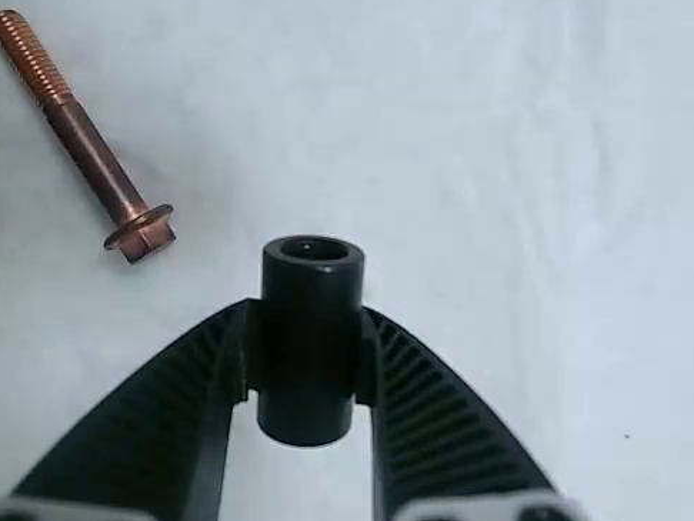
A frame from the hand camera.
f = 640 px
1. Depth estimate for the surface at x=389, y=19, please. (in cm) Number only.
17.2
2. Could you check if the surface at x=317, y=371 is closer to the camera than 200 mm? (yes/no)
yes
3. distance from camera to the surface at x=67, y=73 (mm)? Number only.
174
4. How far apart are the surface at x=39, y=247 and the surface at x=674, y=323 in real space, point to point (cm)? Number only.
18.2
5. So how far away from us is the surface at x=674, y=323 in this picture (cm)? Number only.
18.7
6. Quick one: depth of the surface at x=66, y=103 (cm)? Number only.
16.9
